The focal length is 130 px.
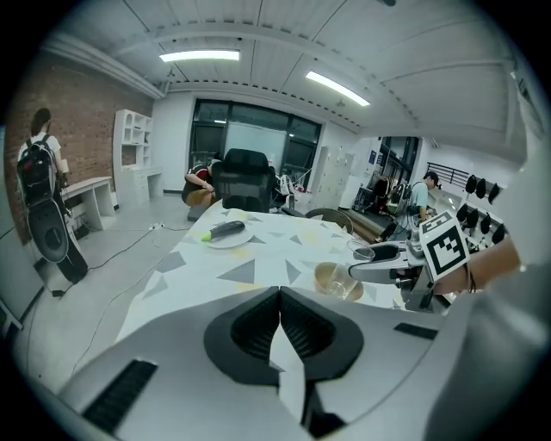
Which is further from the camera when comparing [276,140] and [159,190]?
[276,140]

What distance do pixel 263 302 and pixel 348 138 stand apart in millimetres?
4641

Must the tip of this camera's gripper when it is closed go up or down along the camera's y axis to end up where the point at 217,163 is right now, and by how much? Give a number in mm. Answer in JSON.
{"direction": "up", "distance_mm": 502}

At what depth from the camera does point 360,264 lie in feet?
0.629

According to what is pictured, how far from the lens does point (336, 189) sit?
3440mm

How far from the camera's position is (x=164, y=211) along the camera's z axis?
191.5cm

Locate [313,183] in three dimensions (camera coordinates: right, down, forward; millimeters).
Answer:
(1037, -1107, 3579)

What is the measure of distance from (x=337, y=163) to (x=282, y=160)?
1532 millimetres

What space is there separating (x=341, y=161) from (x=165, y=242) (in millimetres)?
4044

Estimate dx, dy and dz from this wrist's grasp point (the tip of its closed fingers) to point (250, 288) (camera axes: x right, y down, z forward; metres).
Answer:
(-0.064, 0.085, 0.144)

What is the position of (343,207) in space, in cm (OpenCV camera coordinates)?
(201.1, -47.0, 374.4)

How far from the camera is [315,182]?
11.508 feet

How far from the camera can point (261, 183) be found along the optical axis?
3.333 ft

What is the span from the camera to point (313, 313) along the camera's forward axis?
6.5 centimetres

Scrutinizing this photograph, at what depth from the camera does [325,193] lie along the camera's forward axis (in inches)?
135.52

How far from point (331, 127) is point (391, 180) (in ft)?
10.930

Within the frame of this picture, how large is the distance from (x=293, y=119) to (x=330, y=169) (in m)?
1.789

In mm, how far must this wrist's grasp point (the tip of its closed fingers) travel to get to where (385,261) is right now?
174

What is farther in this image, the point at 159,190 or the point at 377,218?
the point at 377,218

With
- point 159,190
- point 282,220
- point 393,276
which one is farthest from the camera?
point 159,190

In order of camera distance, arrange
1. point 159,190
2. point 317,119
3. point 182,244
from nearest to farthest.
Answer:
point 182,244 < point 159,190 < point 317,119

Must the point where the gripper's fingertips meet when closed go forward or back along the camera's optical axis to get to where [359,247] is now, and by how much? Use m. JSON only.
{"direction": "forward", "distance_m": 0.114}

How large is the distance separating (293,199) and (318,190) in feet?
3.753

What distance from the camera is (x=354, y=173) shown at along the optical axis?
372.4 centimetres

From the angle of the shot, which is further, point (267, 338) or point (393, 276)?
point (393, 276)

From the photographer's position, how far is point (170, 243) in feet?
4.211

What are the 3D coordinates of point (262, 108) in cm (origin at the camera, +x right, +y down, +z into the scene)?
(-41.9, -307.4, 285.0)
